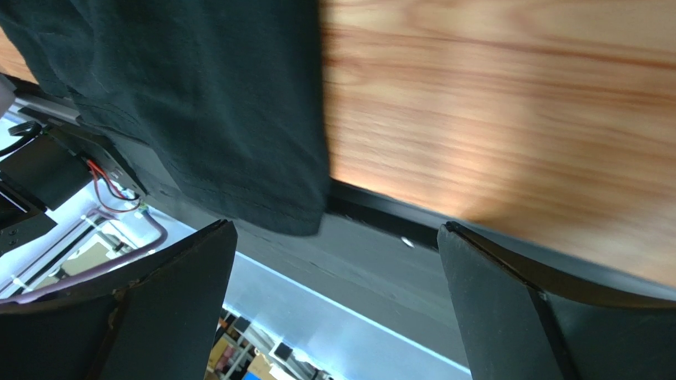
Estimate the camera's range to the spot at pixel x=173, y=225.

392 millimeters.

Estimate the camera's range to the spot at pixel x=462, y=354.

212 millimeters.

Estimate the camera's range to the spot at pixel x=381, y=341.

287 millimeters.

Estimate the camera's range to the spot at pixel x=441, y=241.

147 millimeters.

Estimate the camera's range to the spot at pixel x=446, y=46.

86 millimeters.

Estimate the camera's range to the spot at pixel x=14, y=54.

289 millimeters.

